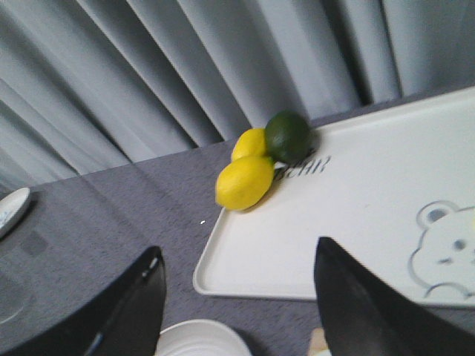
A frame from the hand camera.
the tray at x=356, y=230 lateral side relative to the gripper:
right
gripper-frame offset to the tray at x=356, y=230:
12.2 cm to the right, 12.4 cm down, 24.1 cm forward
